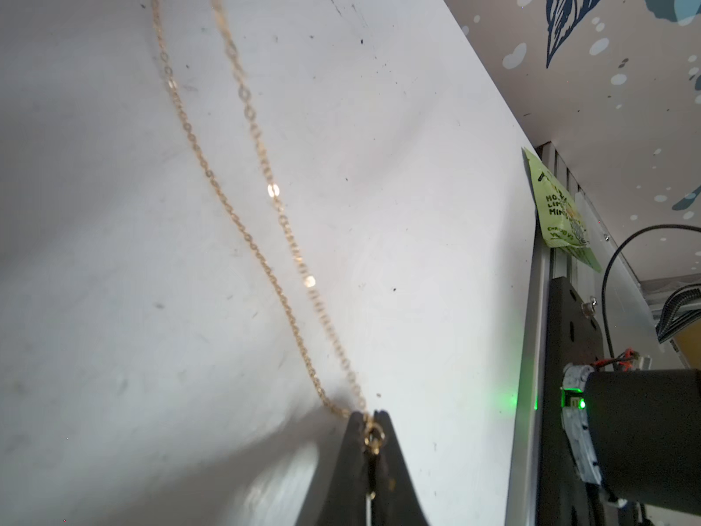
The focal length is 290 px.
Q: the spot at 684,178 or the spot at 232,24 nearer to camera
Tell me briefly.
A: The spot at 232,24, by the look of it.
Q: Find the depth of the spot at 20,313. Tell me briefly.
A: It's about 65 mm away.
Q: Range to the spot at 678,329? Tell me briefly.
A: Around 399 mm.
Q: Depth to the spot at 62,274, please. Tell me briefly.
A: The spot at 62,274 sits about 70 mm away.
